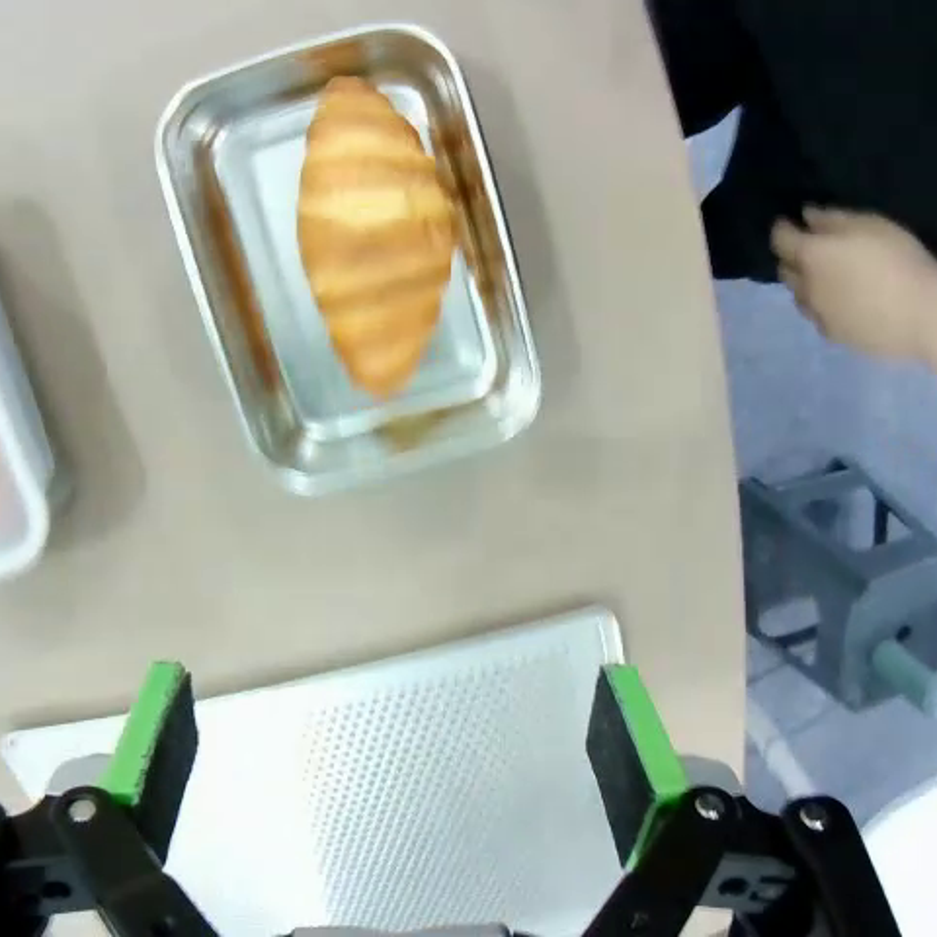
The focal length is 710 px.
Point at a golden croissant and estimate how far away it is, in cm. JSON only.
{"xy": [373, 203], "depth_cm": 27.1}
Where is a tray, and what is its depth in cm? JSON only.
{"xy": [229, 155], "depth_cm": 30.5}
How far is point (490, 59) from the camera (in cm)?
29.5
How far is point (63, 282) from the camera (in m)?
0.328
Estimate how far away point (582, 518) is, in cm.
37.0
